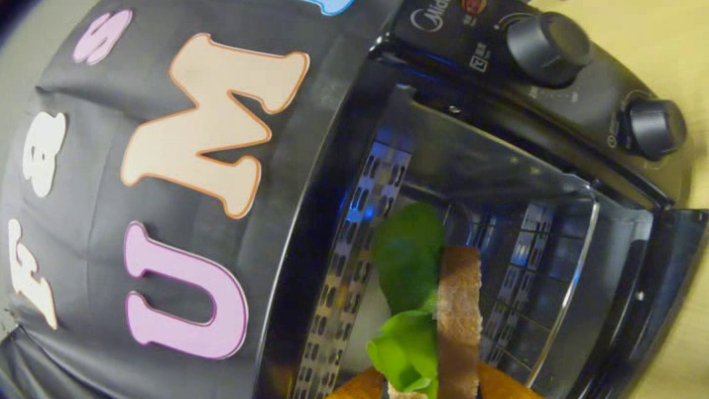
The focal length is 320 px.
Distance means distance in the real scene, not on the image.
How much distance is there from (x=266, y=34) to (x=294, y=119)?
0.240 m

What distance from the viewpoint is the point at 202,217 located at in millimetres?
568

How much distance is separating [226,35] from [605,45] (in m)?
0.670

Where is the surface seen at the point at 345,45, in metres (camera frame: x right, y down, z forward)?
(-0.036, -0.351, 0.582)

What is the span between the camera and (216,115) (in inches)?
22.20

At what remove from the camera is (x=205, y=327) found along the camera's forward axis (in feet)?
1.887

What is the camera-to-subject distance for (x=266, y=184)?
574 millimetres

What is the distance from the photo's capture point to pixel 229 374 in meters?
0.575

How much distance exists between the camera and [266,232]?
57.6 cm

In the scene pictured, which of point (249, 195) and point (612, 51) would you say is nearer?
point (612, 51)

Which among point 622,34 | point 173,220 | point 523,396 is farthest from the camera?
point 173,220

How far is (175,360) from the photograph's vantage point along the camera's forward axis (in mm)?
568

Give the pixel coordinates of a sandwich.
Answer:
[459, 321]

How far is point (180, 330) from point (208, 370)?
0.391ft

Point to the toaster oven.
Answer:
(483,192)

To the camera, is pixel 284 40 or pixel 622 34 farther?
pixel 284 40

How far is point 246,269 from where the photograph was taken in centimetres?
57.6

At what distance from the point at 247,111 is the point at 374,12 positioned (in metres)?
0.346

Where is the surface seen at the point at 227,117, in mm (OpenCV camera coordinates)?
(-246, -178, 566)
